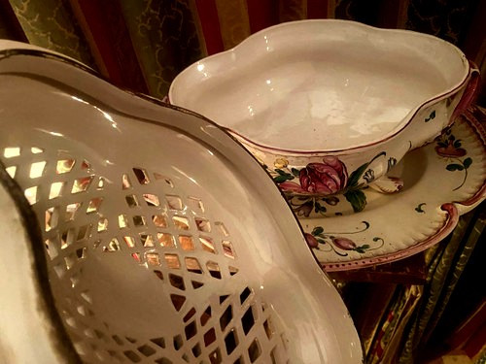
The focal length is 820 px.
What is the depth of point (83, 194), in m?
0.581
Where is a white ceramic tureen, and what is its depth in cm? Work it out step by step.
Pixel: (329, 98)
Endpoints: (175, 104), (472, 95)
Apparent size = √((472 − 175)² + (104 − 95)²) = 297 px
Physical size ≈ 27.3 cm
Distance = focal length × physical size ÷ apparent size = 820 × 27.3 ÷ 297 = 75.4 cm
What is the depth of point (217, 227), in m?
0.599
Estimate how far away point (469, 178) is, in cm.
68.8
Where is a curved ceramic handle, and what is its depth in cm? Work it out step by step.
Pixel: (468, 93)
Endpoints: (449, 124), (478, 69)
Apparent size = √((478 − 449)² + (124 − 69)²) = 62 px
Physical size ≈ 5.2 cm
Distance = focal length × physical size ÷ apparent size = 820 × 5.2 ÷ 62 = 68.8 cm
